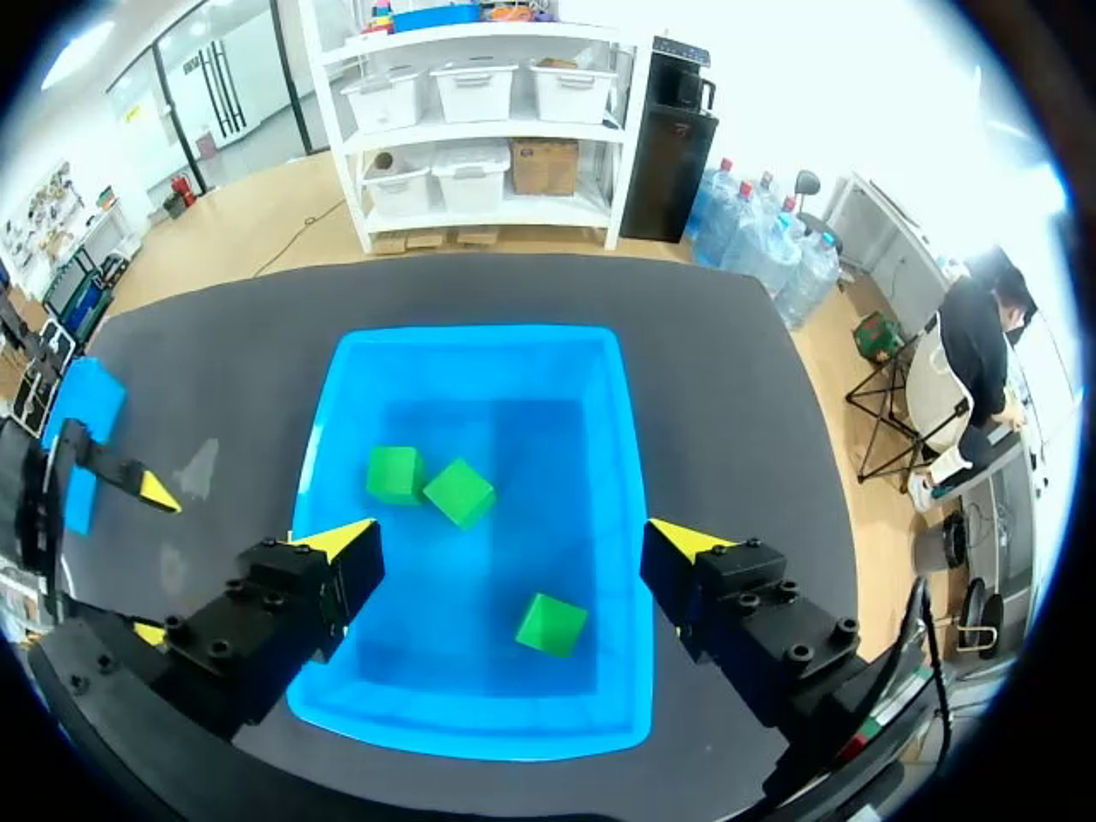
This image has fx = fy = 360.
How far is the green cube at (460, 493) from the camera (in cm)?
20.2
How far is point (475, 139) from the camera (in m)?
1.259
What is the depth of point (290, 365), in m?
0.283
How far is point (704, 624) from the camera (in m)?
0.069
